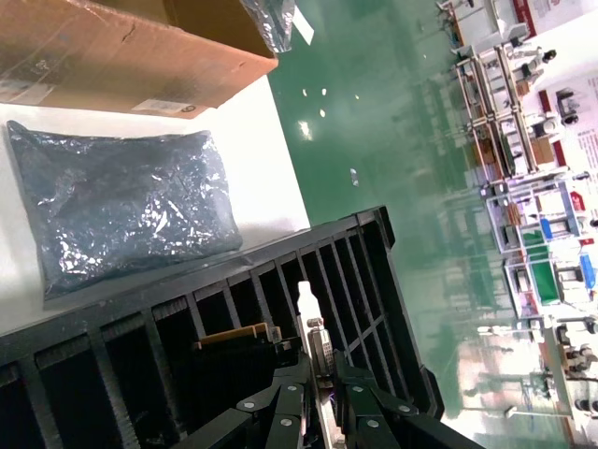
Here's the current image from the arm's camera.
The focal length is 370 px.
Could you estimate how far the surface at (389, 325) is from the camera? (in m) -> 0.52m.
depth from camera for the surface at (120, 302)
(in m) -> 0.23m.
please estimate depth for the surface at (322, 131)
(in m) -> 2.10m.
